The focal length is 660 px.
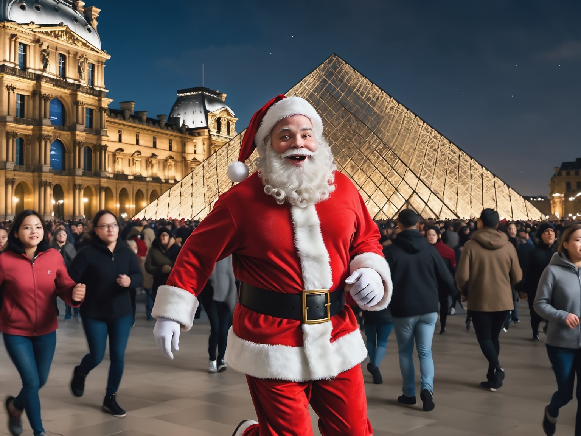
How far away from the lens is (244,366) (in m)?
2.19

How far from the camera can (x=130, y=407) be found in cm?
432

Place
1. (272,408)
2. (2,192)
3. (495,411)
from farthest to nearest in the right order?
(2,192) > (495,411) > (272,408)

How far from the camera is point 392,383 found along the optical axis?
197 inches

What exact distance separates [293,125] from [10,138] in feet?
139

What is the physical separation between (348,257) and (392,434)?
1.75m

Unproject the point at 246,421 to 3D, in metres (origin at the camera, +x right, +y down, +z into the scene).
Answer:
(-0.17, 0.76, 2.48)

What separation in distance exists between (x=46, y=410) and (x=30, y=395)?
30.4 inches

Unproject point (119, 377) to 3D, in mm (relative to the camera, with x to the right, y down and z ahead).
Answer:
(-1070, 999, 4186)

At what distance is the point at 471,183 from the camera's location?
21434mm

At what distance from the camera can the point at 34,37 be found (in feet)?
137

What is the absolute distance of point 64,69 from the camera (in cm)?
4428

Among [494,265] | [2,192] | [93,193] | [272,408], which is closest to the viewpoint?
[272,408]

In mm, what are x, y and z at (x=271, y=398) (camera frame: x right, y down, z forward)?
(-62, 578, 2133)

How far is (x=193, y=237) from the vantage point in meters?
2.25

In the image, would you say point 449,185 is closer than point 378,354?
No

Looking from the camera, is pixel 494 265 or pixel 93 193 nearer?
pixel 494 265

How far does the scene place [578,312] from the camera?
3.43 m

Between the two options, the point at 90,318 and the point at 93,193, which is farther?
the point at 93,193

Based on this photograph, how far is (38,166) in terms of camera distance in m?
41.8

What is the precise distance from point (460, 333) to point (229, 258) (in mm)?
3078

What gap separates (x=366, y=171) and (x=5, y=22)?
28496 millimetres

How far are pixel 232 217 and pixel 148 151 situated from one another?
192 ft
